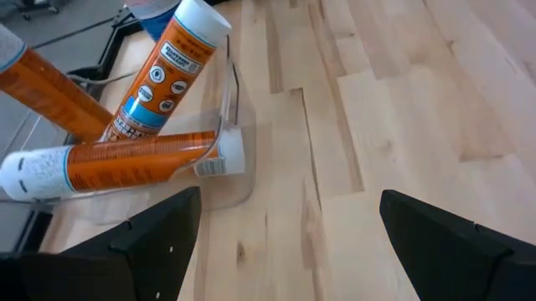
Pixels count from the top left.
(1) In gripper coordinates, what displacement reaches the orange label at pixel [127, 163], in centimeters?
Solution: left: 14.5 cm, then down: 4.1 cm, then forward: 13.9 cm
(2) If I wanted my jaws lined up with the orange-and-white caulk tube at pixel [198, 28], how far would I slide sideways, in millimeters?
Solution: left: 76 mm
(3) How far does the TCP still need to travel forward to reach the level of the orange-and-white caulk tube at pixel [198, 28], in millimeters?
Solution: 169 mm
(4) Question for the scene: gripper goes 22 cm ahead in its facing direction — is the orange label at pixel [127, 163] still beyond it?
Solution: no
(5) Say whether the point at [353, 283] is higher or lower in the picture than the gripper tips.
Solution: lower
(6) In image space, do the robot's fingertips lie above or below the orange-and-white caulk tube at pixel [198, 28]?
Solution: below
